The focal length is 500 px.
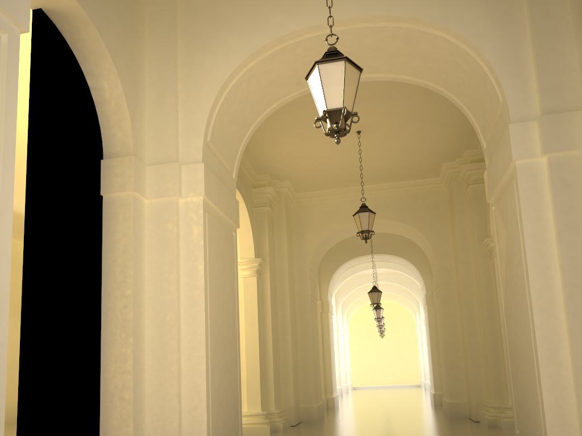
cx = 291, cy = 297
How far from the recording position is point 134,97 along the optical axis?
238 inches

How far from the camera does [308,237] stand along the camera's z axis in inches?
575

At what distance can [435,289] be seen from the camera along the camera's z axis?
14350 millimetres

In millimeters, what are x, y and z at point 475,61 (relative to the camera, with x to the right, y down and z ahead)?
(2187, -2805, 5902)

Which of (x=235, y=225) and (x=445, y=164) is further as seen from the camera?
(x=445, y=164)

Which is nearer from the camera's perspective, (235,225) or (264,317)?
(235,225)

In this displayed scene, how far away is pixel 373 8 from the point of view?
600 cm

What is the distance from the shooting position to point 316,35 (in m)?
6.32

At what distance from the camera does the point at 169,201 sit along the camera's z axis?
6061mm

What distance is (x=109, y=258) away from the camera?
577 cm

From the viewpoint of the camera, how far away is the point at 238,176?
11644mm

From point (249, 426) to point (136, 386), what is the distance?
6.66 meters

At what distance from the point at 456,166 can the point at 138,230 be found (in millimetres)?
9649

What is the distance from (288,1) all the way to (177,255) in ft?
11.5

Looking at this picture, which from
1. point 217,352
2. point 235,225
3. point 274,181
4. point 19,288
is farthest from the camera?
point 19,288

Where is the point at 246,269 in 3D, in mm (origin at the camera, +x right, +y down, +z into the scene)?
(-1126, -706, 12563)

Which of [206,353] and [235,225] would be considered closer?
[206,353]

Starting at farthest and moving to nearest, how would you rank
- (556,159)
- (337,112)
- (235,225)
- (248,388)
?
(248,388) > (235,225) > (556,159) > (337,112)

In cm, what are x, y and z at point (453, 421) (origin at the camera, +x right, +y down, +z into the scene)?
(405, 311, 1243)

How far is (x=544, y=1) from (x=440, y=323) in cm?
948

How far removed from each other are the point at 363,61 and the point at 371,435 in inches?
285

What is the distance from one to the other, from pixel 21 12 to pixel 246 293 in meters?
9.62

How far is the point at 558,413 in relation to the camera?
16.4ft
